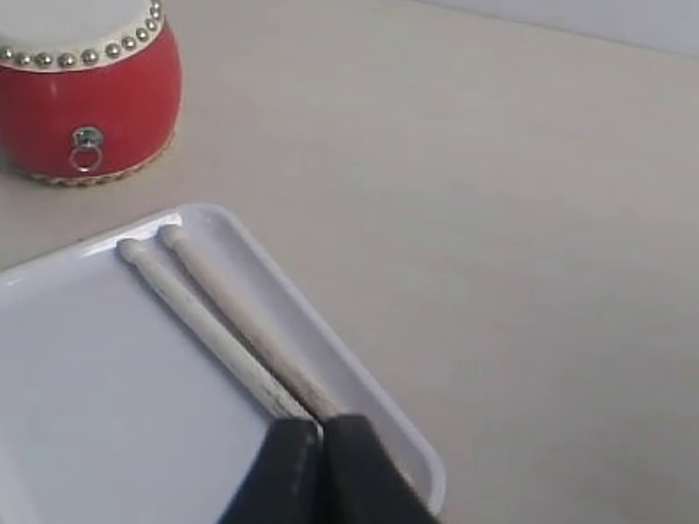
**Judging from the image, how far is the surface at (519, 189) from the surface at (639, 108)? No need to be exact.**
about 15 centimetres

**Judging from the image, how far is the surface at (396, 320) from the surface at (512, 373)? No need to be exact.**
about 7 centimetres

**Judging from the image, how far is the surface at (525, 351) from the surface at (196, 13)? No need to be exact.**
about 44 centimetres

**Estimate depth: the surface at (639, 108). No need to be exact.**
about 67 centimetres

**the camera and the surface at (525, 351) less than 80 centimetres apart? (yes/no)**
yes

